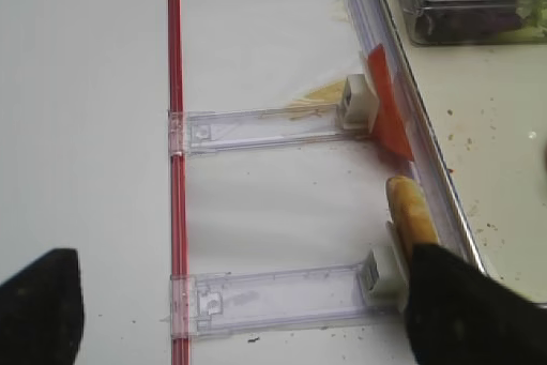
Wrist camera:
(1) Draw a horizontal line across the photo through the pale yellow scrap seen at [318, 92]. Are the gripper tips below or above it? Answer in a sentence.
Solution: The gripper tips appear below the pale yellow scrap seen at [318, 92] in the photo.
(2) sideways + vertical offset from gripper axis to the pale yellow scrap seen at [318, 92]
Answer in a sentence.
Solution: The sideways and vertical offset from the gripper's axis to the pale yellow scrap seen at [318, 92] is 64 millimetres to the right and 33 millimetres down.
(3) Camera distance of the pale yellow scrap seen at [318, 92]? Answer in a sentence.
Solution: From the look of it, the pale yellow scrap seen at [318, 92] is 426 millimetres from the camera.
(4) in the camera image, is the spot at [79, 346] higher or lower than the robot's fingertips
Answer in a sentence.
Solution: The spot at [79, 346] is lower in the camera image.
